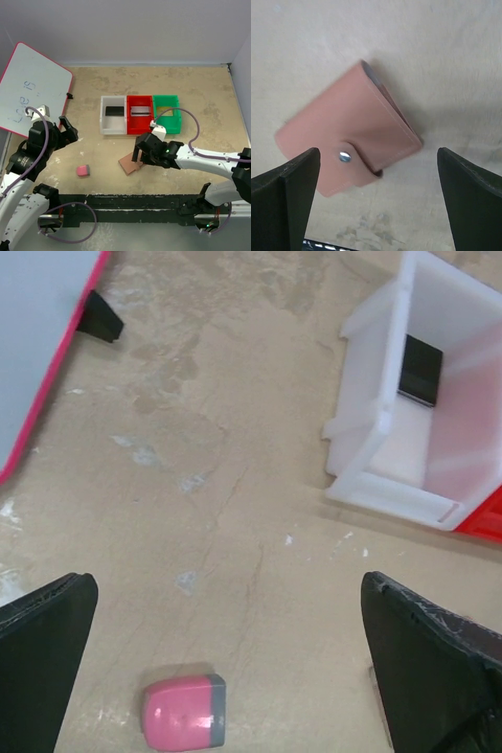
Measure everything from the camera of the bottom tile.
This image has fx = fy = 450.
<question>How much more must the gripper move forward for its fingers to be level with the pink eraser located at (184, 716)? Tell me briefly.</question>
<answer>Around 0.012 m to go.</answer>
